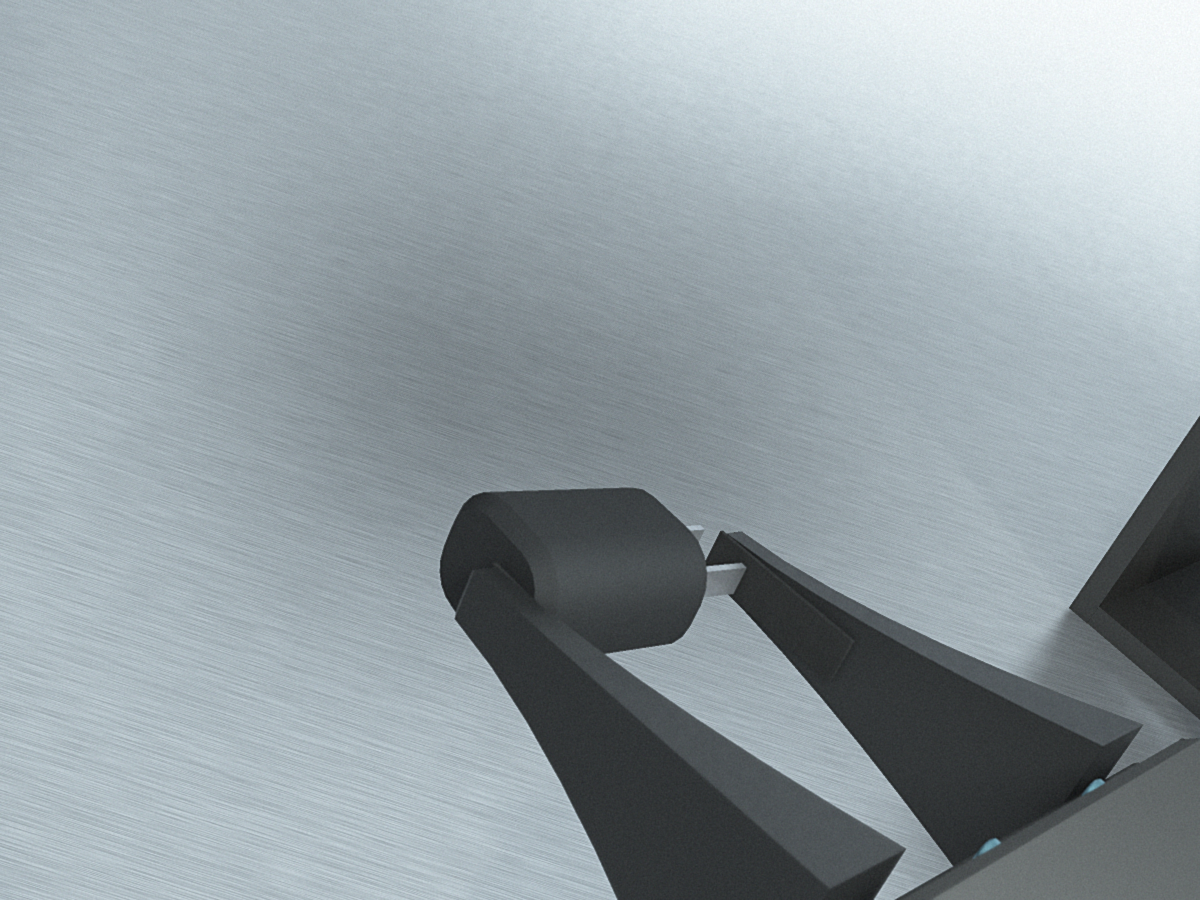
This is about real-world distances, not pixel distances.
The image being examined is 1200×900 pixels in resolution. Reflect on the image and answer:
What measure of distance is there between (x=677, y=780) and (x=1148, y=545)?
819 mm

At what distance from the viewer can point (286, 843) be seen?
597 millimetres

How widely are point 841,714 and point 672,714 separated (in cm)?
6.7

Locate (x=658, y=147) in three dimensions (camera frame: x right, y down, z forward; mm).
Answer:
(65, -335, 1433)

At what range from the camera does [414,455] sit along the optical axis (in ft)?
2.82

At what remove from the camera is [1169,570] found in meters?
0.98

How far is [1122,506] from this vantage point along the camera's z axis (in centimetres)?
108.7

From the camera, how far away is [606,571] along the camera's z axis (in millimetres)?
213

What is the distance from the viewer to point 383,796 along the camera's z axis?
0.63m

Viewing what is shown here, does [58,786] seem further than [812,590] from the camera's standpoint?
Yes

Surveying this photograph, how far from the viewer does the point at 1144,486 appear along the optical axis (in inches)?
44.37

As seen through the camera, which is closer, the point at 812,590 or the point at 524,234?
the point at 812,590

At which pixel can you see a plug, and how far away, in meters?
[590, 561], 0.211 meters

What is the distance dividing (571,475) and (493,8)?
963 mm

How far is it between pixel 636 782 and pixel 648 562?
0.05 meters

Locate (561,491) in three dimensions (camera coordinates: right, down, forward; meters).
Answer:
(-0.007, 0.007, 0.228)

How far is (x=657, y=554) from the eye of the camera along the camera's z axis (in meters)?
0.22

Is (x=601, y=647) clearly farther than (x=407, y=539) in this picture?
No
